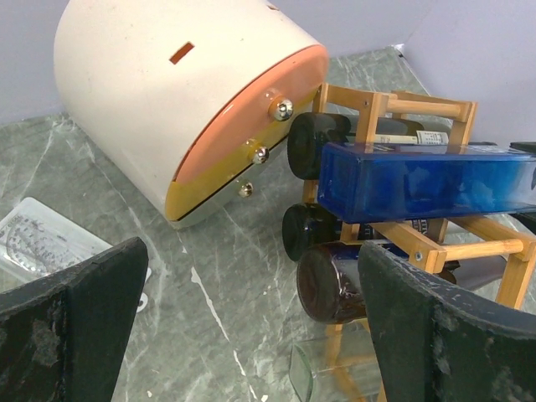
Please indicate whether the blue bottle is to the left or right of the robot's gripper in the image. right
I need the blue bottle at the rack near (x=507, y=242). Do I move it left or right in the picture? right
